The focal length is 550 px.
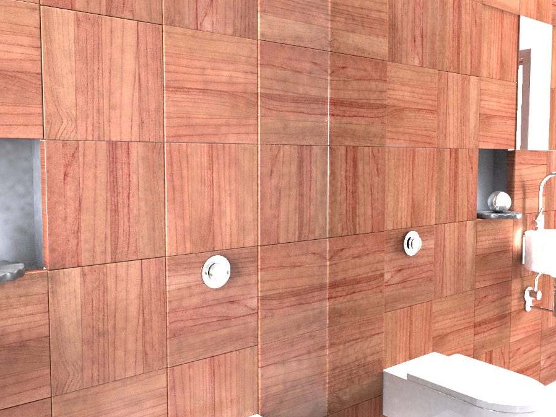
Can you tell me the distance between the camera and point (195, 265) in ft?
5.23

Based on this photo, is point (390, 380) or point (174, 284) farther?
point (390, 380)

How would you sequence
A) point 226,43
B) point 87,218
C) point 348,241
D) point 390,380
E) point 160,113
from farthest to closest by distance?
point 348,241 > point 390,380 > point 226,43 > point 160,113 > point 87,218

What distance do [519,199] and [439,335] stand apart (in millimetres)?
457

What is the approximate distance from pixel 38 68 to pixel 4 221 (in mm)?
394

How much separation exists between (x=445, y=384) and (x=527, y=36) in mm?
949

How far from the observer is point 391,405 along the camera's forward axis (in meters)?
1.72

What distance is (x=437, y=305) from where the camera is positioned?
1.56 meters

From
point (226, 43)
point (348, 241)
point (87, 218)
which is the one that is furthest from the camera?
point (348, 241)

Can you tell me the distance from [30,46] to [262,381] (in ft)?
3.87

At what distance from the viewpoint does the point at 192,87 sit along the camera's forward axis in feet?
5.07

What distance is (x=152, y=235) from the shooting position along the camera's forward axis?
1507 mm

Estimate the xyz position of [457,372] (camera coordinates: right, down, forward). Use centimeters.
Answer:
(49, 45, 153)

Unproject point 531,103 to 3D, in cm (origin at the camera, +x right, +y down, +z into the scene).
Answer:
(61, -25, 132)

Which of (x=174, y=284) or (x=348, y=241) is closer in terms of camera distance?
(x=174, y=284)

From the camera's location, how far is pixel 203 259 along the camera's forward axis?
1608 millimetres

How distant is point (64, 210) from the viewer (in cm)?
136

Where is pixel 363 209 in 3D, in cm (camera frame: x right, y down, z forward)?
(27, 0, 177)

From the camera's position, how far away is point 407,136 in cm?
161

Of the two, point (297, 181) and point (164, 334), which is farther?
point (297, 181)

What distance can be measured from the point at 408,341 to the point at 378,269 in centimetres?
23

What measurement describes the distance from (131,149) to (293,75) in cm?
60

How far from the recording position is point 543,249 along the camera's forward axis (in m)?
1.32
